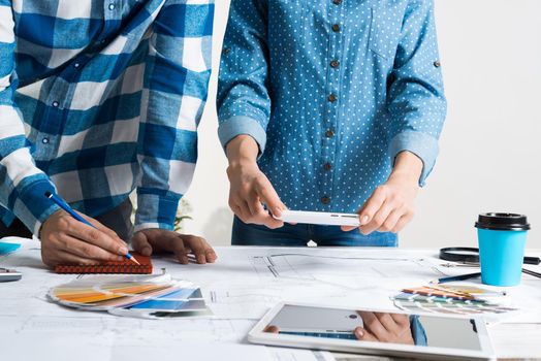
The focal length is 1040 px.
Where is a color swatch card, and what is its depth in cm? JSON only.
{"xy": [133, 295], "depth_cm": 133.3}
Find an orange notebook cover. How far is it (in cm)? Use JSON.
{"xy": [110, 266], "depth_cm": 151.0}
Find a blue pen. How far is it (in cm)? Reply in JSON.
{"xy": [78, 218], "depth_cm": 157.4}
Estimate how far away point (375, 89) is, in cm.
187.2
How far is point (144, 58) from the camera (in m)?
1.893
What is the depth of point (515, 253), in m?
1.487
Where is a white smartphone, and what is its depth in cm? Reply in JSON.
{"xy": [320, 218], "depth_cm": 146.0}
